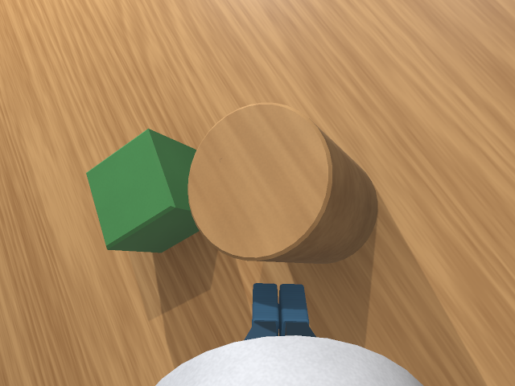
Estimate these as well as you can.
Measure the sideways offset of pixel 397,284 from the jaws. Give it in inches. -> right by 2 inches
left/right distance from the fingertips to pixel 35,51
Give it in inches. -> left by 7 inches
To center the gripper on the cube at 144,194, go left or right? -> left
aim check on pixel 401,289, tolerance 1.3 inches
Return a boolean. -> false
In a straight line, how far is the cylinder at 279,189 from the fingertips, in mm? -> 53 millimeters
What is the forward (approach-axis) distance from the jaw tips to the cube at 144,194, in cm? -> 5 centimeters
